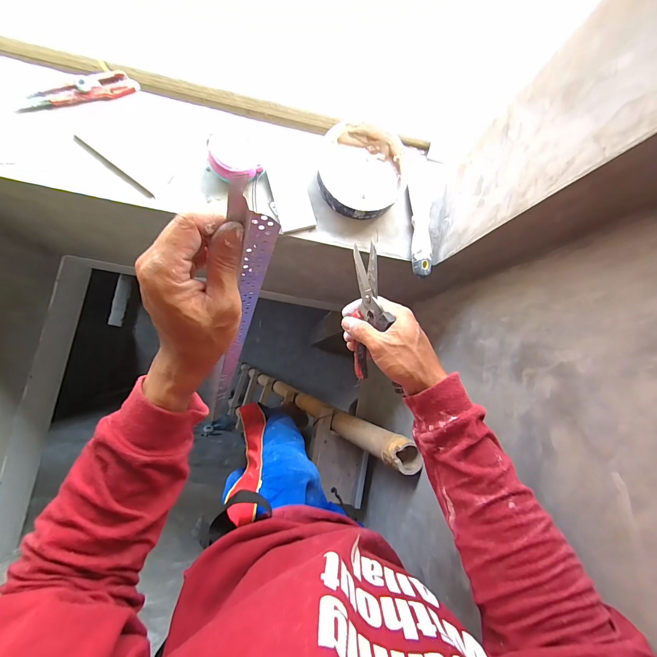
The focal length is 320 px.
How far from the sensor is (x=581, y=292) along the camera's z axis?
0.36m

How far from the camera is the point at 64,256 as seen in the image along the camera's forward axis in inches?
38.30

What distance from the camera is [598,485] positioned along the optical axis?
1.002ft

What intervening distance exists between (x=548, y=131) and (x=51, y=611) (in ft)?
1.87

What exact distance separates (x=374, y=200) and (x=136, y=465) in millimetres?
464

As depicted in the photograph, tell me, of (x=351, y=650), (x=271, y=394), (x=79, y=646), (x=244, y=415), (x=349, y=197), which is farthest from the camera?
(x=271, y=394)

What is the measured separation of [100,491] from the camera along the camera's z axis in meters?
0.25

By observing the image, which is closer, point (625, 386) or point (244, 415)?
point (625, 386)

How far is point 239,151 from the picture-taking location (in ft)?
1.65

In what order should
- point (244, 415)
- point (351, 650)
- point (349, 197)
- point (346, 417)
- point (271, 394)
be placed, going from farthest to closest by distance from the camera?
point (271, 394) → point (244, 415) → point (346, 417) → point (349, 197) → point (351, 650)

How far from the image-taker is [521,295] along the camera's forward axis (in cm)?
45.9

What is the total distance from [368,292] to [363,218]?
223 millimetres

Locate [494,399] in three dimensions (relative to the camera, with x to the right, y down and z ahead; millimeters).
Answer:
(242, 103, 473)

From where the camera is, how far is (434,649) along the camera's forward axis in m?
0.24

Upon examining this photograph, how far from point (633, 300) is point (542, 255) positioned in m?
0.15

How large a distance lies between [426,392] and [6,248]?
1.02 m

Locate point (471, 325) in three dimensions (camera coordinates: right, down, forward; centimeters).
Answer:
(25.0, -0.5, 56.8)

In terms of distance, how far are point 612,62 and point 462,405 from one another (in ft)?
1.07

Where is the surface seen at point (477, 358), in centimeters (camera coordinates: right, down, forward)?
(24.5, 4.9, 53.3)

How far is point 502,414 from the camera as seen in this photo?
45.0 cm

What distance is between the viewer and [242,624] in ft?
0.75

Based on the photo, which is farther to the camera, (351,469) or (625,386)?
(351,469)

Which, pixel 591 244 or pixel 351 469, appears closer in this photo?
pixel 591 244
